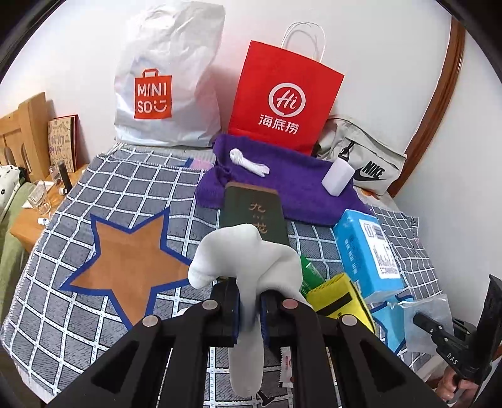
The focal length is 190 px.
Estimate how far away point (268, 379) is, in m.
0.15
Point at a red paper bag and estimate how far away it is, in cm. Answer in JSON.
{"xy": [286, 92], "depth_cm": 35.8}
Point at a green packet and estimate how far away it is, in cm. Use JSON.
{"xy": [312, 279], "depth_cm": 21.7}
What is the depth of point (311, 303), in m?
0.18
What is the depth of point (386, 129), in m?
0.52
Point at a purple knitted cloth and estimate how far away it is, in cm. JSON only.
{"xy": [297, 174], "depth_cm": 44.3}
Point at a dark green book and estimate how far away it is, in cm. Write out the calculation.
Position in the image: (257, 206)
Edge pixels: (223, 205), (284, 218)
Apparent span = √((284 - 223)² + (218 - 205)²) = 62 px
True span ≈ 7.7 cm
Distance from the camera = focal length × true span / apparent span = 190 × 7.7 / 62 = 23.6 cm
